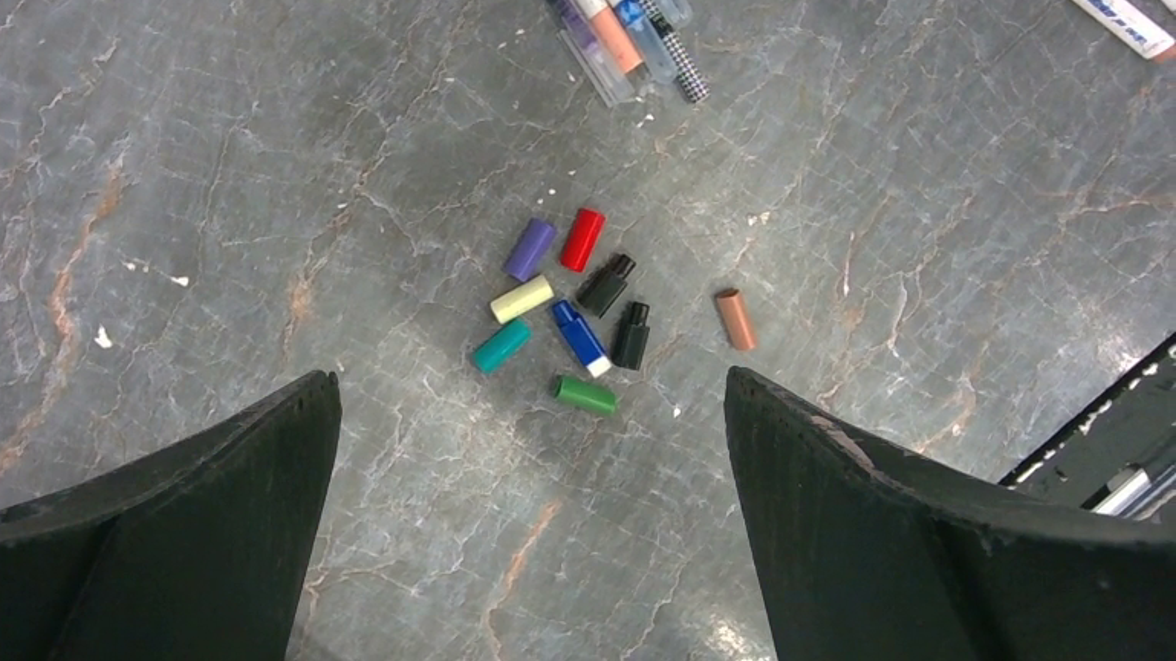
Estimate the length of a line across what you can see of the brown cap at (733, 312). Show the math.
True size ~ 3.2 cm
Edges: (726, 291), (746, 349)
Apparent size = sqrt((746 - 726)**2 + (349 - 291)**2) = 61 px
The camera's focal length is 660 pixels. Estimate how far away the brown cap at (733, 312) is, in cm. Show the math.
Depth = focal length * true size / apparent size = 660 * 3.2 / 61 = 34.6 cm
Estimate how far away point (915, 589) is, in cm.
7.4
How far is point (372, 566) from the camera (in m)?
0.346
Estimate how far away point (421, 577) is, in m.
0.349
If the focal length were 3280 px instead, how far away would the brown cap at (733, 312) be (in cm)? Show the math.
Depth = focal length * true size / apparent size = 3280 * 3.2 / 61 = 172.1 cm
